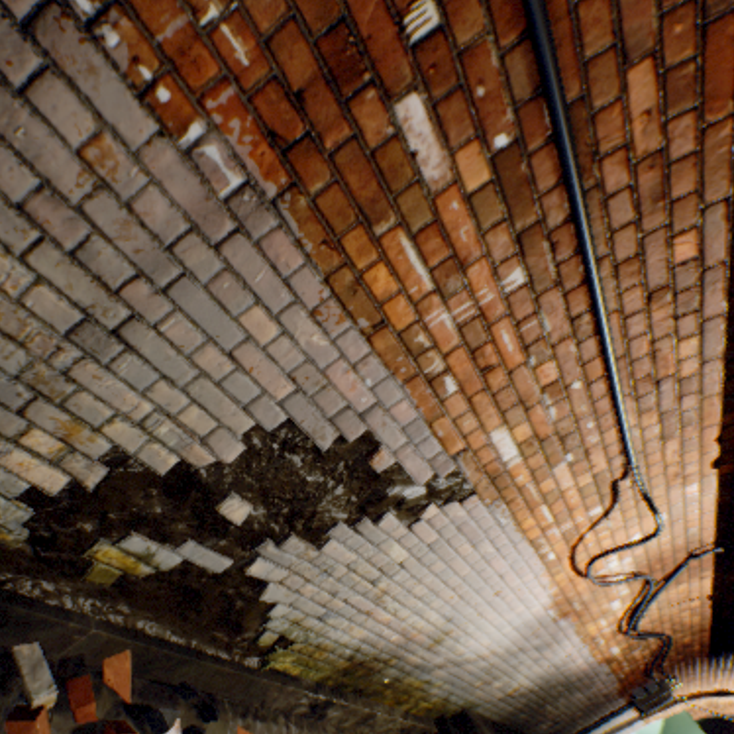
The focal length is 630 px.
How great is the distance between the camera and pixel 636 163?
6.86 ft

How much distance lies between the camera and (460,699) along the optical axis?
566 cm

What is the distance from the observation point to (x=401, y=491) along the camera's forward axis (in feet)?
9.38

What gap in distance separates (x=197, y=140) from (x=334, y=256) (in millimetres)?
523

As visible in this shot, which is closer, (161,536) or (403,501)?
(161,536)

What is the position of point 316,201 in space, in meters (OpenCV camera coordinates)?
(-0.15, -0.43, 1.75)

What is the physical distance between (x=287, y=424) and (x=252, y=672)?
1.83m

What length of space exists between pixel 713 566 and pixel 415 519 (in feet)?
11.5

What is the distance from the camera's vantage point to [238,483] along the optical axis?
2.32 m

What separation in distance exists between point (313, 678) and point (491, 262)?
3006 mm

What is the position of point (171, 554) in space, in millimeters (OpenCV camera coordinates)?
(-793, 759, 2382)

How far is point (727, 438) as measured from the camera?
359cm

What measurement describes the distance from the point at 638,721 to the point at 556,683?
5.34m

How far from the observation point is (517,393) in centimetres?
273

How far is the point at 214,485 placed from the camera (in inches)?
89.3

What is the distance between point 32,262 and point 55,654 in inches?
67.3

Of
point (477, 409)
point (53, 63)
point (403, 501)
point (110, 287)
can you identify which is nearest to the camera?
point (53, 63)

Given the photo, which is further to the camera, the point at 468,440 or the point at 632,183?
the point at 468,440

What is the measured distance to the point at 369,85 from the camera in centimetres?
162

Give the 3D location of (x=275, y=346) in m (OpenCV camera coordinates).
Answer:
(-0.30, -0.06, 2.00)

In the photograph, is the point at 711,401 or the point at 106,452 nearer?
the point at 106,452

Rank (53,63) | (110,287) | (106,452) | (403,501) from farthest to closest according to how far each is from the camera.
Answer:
(403,501) → (106,452) → (110,287) → (53,63)

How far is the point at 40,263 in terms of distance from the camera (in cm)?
149
